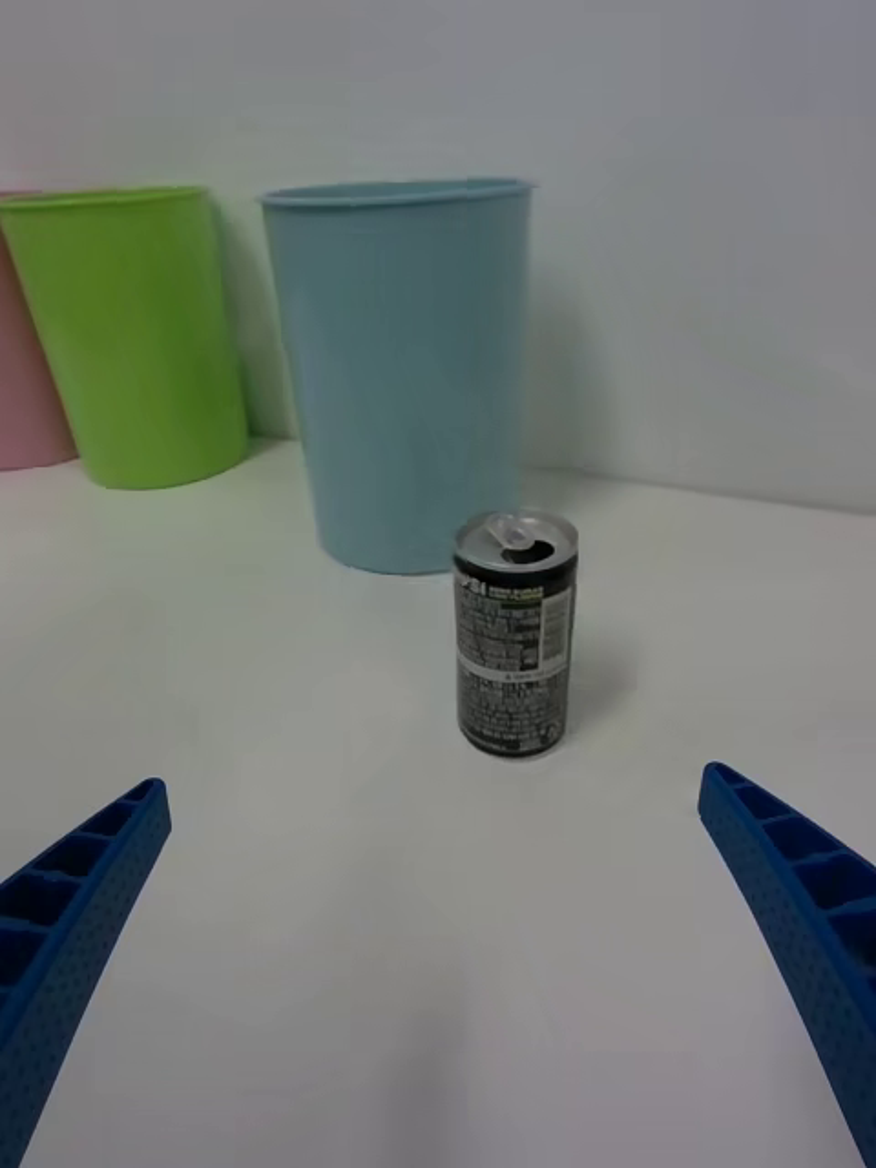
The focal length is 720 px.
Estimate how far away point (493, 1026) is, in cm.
22.9
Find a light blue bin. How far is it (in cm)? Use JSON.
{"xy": [400, 367], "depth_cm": 40.1}
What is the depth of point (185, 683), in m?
0.387
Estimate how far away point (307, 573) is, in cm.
48.2
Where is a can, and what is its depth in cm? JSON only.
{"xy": [517, 634], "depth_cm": 28.7}
